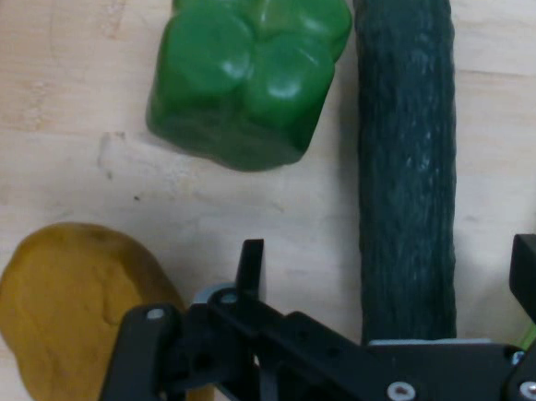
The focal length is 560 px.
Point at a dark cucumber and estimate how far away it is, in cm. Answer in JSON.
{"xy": [402, 8], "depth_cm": 21.7}
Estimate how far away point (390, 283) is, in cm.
20.1
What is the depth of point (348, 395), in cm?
9.6
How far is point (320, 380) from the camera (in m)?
0.103
